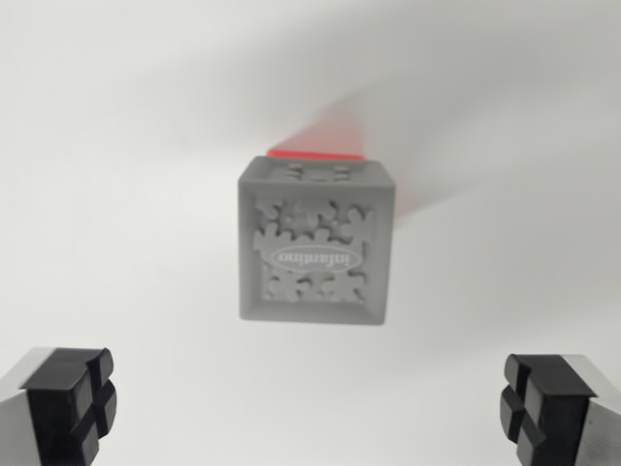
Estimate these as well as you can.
Pixel (553, 116) — depth in mm? Roughly is fine. Answer: 263 millimetres
What distance is pixel (579, 98) from the camera at in mm? Roughly is fine. Answer: 260 millimetres
Compute the depth of pixel (524, 162) in camera coordinates. (Unit: mm) Roughly is fine. Answer: 270 millimetres
How far into the scene is pixel (391, 421), counting from the camera in mm? Roughly is fine. Answer: 319 millimetres
Could you estimate how far pixel (157, 250) is from the camera in mm? Roughly is fine. Answer: 288 millimetres
Is pixel (427, 114) more than 600 millimetres from where the picture was taken? Answer: nope
Let me check the distance from pixel (391, 421) to pixel (427, 114). (Unit: mm) Roughly is fine. Answer: 194 millimetres
What's the as-the-crow-flies distance from pixel (553, 116) to pixel (157, 250) in mm? Roughly is fine. Answer: 232 millimetres
